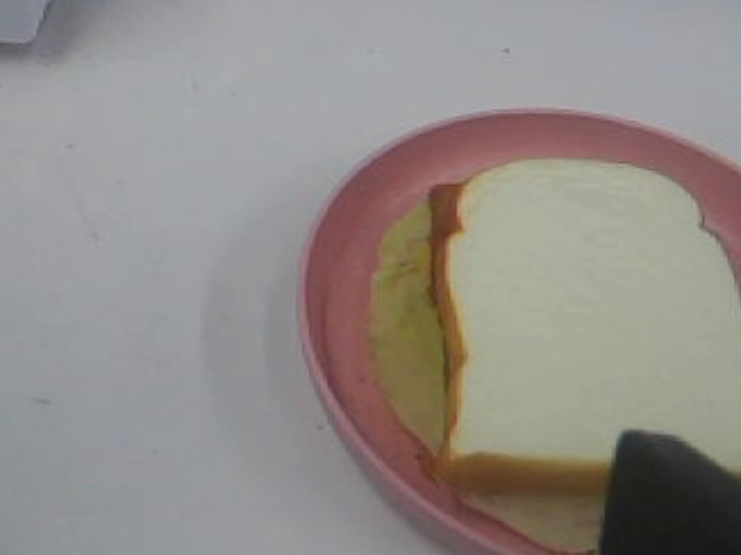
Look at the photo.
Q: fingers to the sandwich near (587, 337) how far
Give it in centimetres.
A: 28
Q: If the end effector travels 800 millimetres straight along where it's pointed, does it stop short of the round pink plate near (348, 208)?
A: no
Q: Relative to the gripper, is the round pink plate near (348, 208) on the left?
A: no
